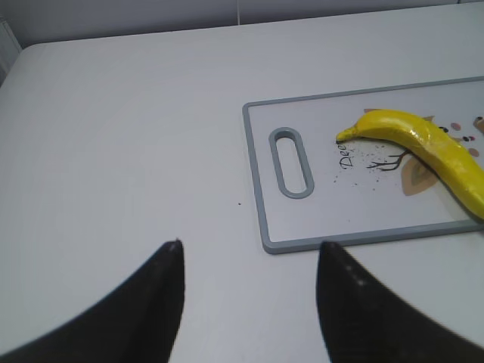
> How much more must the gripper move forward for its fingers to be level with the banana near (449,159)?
27 centimeters.
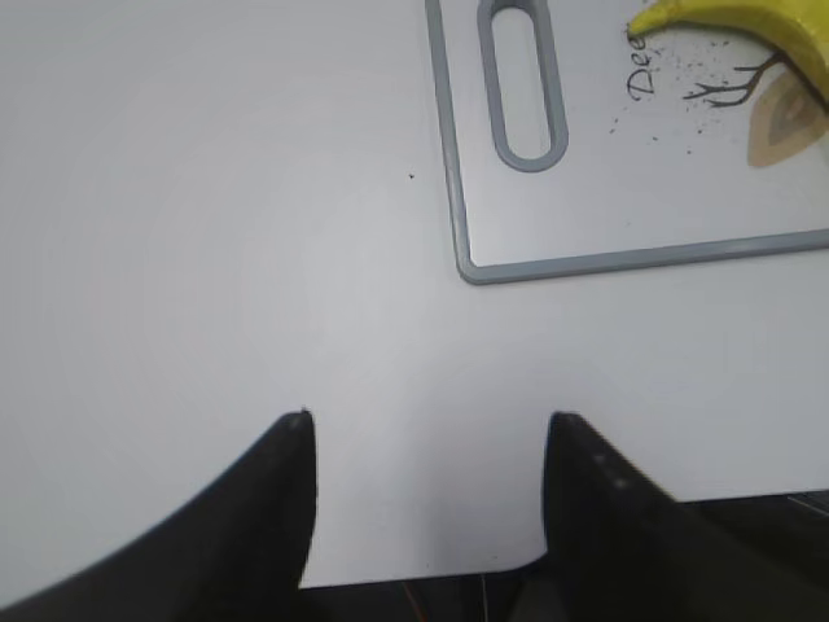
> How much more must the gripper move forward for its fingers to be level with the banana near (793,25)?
25 centimeters.
